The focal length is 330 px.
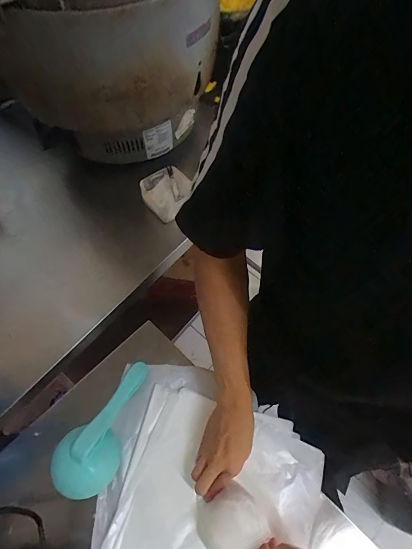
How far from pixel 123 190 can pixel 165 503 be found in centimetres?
67.0

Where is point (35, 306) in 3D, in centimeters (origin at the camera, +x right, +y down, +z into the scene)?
(-46.5, 8.8, 89.3)

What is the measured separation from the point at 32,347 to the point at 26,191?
1.568 feet

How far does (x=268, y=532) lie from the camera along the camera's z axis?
46.3 cm

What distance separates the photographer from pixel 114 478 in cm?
49.1

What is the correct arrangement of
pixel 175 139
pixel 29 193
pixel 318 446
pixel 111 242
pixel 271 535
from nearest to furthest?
pixel 271 535 < pixel 318 446 < pixel 175 139 < pixel 111 242 < pixel 29 193

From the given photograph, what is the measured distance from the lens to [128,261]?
3.122ft

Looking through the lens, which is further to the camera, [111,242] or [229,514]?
[111,242]

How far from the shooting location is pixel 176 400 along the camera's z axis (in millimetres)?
542

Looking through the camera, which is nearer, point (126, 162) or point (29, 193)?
point (126, 162)

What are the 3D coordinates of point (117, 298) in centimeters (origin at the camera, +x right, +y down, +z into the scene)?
(-27.7, 7.5, 102.4)

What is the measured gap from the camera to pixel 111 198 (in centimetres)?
83.4

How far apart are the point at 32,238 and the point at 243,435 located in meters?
0.67

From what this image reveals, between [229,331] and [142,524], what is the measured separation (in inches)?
11.96

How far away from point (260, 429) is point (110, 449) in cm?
23.5

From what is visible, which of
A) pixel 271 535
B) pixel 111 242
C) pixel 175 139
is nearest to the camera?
pixel 271 535

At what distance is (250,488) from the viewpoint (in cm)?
48.1

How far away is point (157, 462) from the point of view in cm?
50.7

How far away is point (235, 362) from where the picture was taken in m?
0.47

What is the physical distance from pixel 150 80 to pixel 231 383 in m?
0.50

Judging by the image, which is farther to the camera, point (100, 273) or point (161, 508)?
point (100, 273)

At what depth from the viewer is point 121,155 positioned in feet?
2.38

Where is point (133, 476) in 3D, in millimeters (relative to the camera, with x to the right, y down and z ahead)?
(-110, 306, 494)
